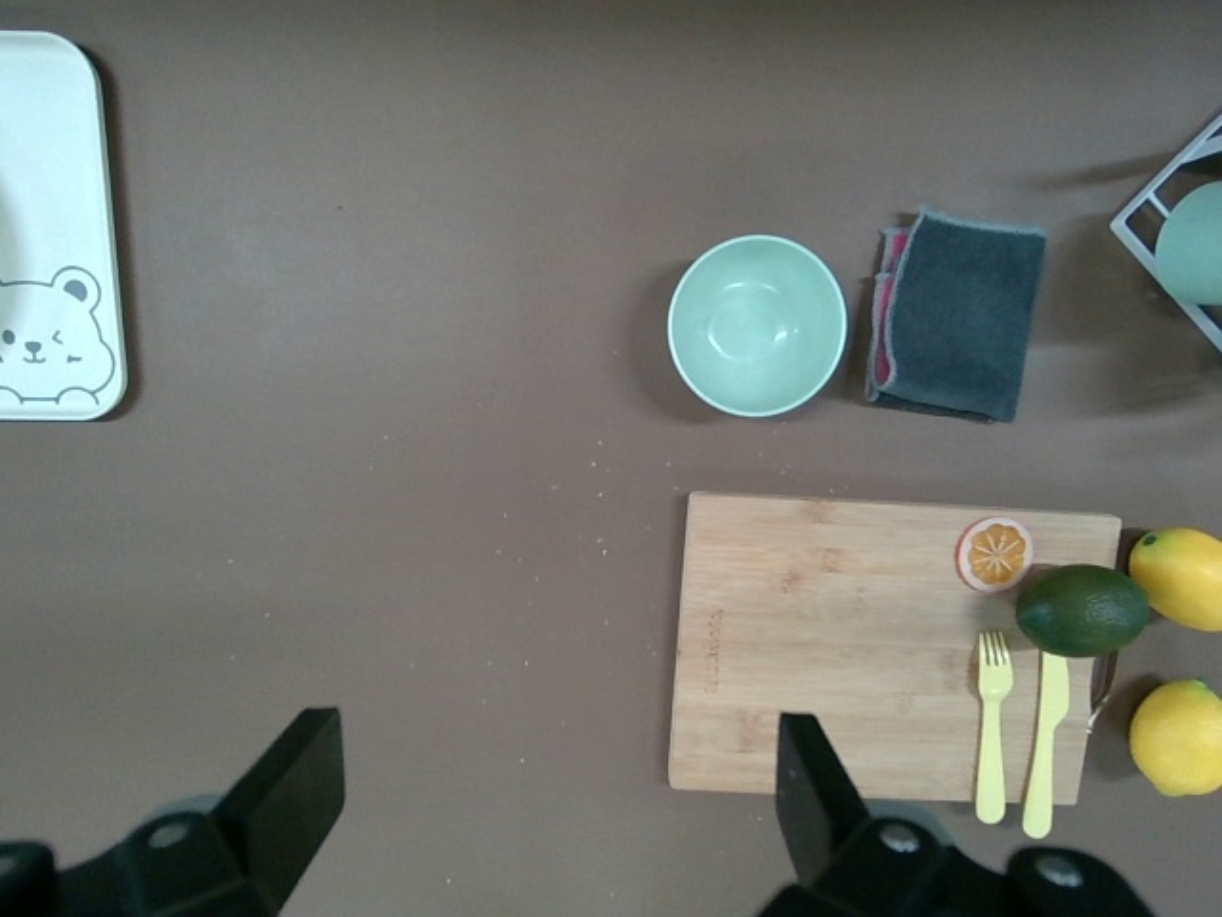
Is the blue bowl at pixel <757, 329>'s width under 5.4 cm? no
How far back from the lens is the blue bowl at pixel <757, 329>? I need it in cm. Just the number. 53.3
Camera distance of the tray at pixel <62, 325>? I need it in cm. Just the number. 53.9
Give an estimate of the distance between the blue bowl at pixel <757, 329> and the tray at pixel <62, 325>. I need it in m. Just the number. 0.510
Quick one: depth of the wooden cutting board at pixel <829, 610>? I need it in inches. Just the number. 22.1
